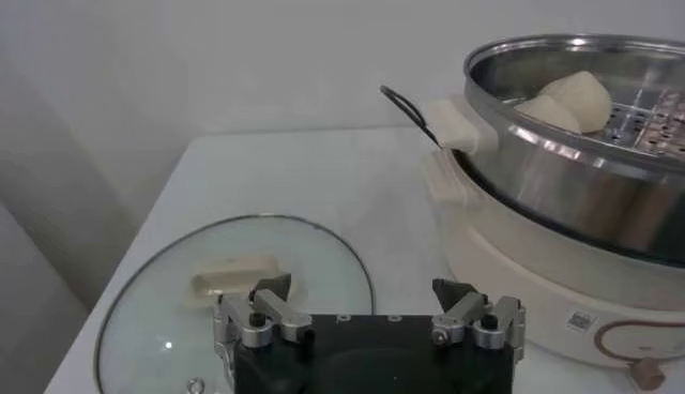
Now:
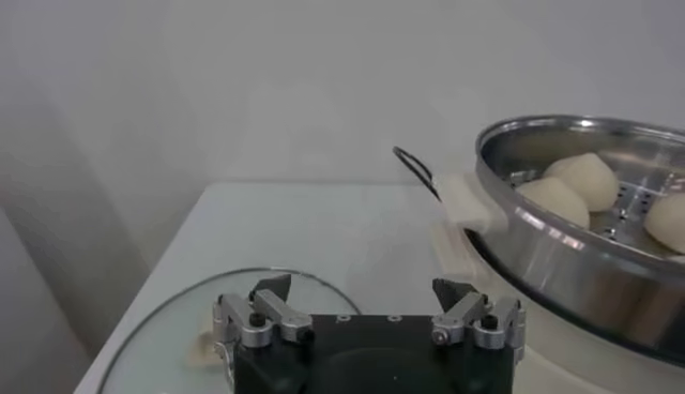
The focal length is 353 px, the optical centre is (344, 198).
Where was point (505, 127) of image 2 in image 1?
[495, 50]
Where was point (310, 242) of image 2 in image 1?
[300, 188]
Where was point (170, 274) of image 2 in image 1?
[159, 227]
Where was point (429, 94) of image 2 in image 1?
[415, 27]
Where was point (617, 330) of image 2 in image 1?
[609, 238]
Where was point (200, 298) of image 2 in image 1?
[191, 247]
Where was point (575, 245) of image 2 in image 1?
[570, 155]
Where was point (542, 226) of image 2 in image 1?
[536, 140]
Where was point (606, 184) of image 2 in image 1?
[599, 103]
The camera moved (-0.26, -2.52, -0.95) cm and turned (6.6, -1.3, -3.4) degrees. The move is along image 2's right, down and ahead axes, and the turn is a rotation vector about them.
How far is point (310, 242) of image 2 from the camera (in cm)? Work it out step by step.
Same point in image 1: (300, 188)
Lens distortion: small
With the camera's turn undone = (300, 188) rotated by (-6.6, 1.3, 3.4) degrees = (307, 226)
Disparity in y = 226 - 242 = -16 px
Pixels from centre = 226 - 198 = 28 px
Depth = (focal length · move down - pixels from centre · move ahead) / disparity = (353 · (-2.52) - 28 · (-0.95)) / (-16) = (-889.56 - (-26.6)) / (-16) = -862.96 / (-16) = 53.9 cm
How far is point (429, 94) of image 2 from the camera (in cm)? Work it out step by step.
Same point in image 1: (415, 27)
Lens distortion: small
With the camera's turn undone = (415, 27) rotated by (-6.6, 1.3, 3.4) degrees = (428, 78)
Disparity in y = 78 - 94 = -16 px
Pixels from centre = 78 - 198 = -120 px
Depth = (focal length · move down - pixels from centre · move ahead) / disparity = (353 · (-2.52) - (-120) · (-0.95)) / (-16) = (-889.56 - 114) / (-16) = -1003.56 / (-16) = 62.7 cm
